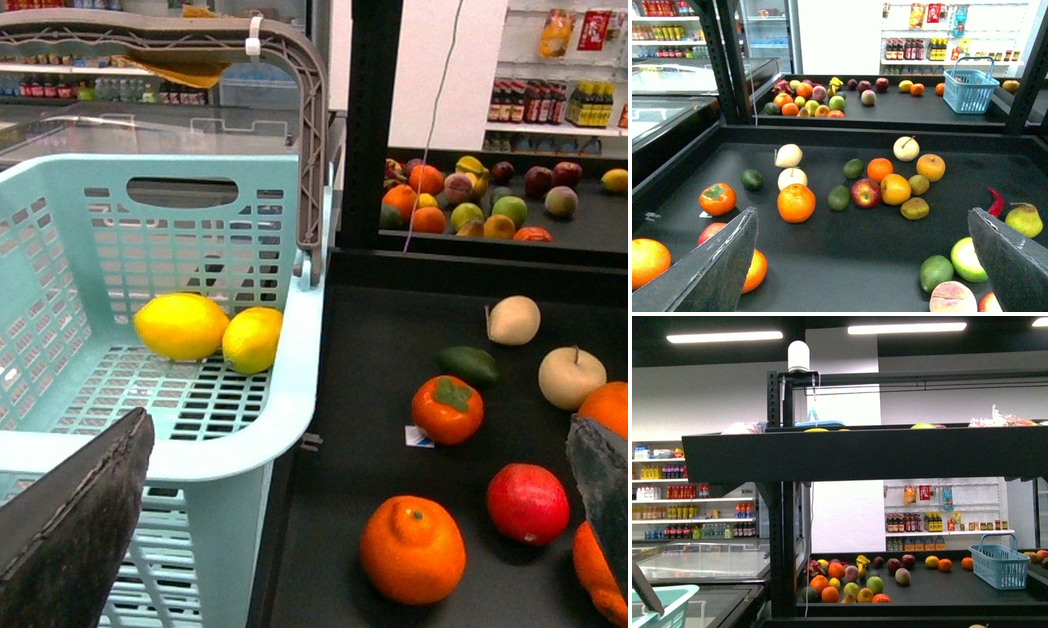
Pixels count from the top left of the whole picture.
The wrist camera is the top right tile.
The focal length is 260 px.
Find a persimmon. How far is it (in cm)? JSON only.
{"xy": [718, 198], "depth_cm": 66.2}
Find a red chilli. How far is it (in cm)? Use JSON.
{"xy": [996, 201], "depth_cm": 68.1}
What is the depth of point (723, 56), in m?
0.904
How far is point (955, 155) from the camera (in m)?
0.940
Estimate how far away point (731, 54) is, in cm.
92.0
